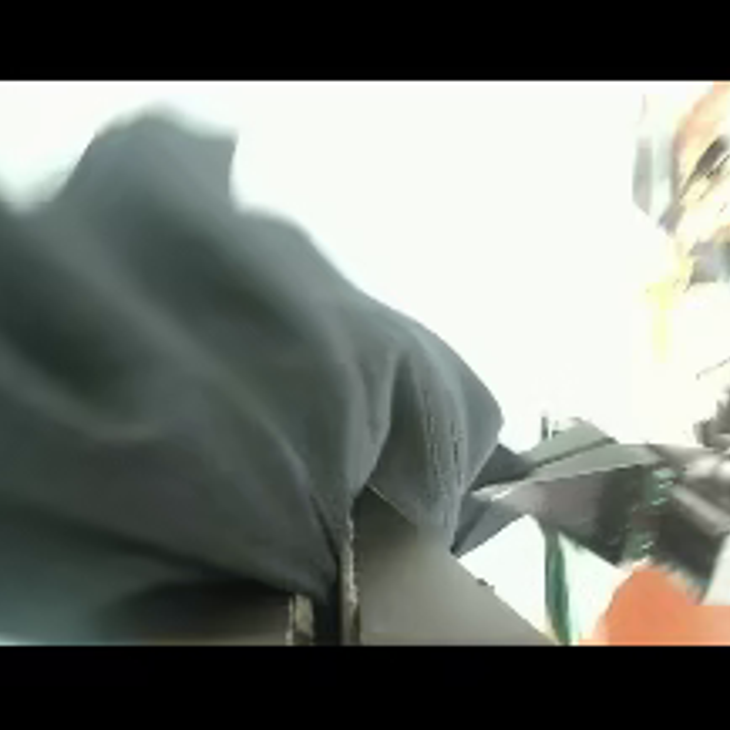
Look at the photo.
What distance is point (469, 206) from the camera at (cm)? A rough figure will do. 70 centimetres
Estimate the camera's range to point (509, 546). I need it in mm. 842 millimetres
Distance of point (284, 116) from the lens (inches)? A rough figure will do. 18 inches
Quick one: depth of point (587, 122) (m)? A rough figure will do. 1.02 metres
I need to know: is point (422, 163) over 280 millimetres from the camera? yes
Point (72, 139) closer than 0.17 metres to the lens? no
